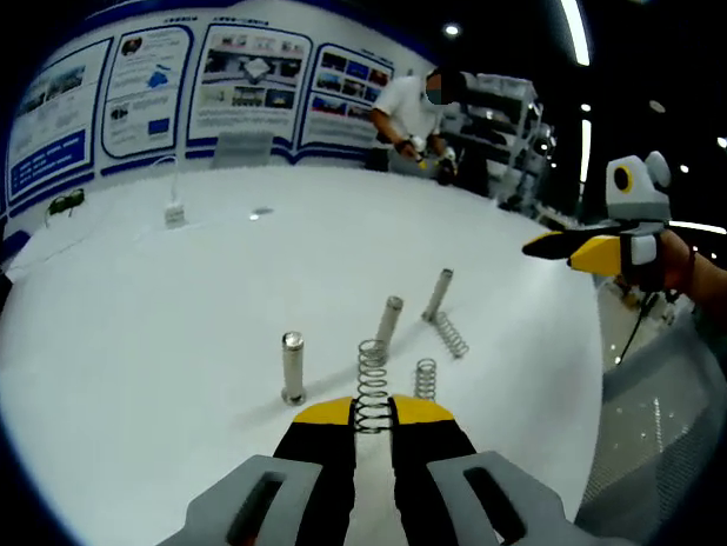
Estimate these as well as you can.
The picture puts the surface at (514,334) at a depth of 25.6 cm.
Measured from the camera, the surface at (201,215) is 38.1 cm away.
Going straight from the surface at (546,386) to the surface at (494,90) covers 267.7 cm.
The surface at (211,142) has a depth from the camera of 152.6 cm.
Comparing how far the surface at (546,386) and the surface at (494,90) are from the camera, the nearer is the surface at (546,386).
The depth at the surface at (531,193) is 302.0 cm.
